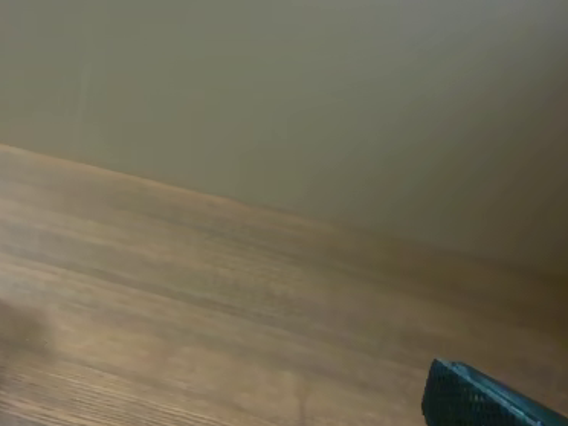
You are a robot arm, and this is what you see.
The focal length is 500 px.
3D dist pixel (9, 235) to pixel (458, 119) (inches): 19.8
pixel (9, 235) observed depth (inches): 16.9
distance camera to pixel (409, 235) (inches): 26.5
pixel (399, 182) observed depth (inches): 25.2
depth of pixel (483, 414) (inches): 3.4
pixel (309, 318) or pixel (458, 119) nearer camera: pixel (309, 318)
